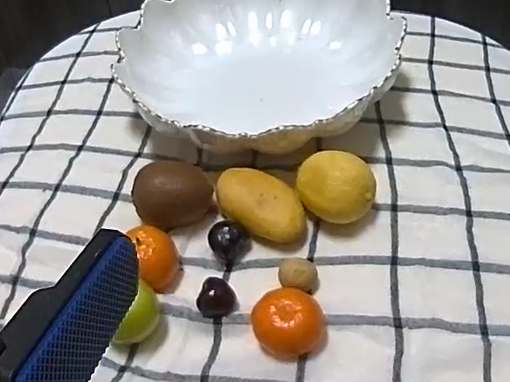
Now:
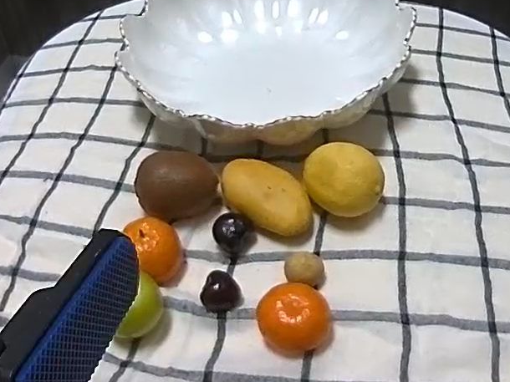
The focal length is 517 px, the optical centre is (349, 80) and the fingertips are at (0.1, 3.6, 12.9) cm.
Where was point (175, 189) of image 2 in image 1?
[171, 198]
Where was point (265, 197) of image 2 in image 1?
[258, 205]
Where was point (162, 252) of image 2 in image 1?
[159, 259]
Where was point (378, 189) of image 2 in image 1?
[369, 196]
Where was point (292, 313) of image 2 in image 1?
[286, 318]
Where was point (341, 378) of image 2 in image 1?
[335, 380]
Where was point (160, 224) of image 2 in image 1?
[156, 232]
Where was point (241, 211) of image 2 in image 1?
[235, 218]
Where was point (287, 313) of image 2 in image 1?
[280, 317]
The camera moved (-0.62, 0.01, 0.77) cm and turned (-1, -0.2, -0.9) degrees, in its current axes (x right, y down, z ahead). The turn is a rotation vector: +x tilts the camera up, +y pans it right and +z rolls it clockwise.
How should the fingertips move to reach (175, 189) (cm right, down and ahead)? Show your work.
In image 1: (171, 198)
Lens distortion: too large to triangulate
Depth by eye ≈ 35.4 cm
Right of the camera ≈ -12.6 cm
Down from the camera ≈ 7.9 cm
Offset = (right, down, depth) - fingertips = (-12.6, 7.9, 35.4) - (0.1, 3.6, 12.9) = (-12.7, 4.3, 22.5) cm
Between the fingers? no
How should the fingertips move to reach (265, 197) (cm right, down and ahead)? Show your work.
In image 1: (258, 205)
Lens distortion: small
Without the rotation = (258, 205) rotated by (1, 0.2, 0.9) degrees = (258, 194)
Parallax in x = 258 - 265 = -7 px, too small to triangulate
Depth by eye ≈ 36.4 cm
Right of the camera ≈ -6.1 cm
Down from the camera ≈ 8.5 cm
Offset = (right, down, depth) - fingertips = (-6.1, 8.5, 36.4) - (0.1, 3.6, 12.9) = (-6.2, 4.9, 23.5) cm
Between the fingers? no
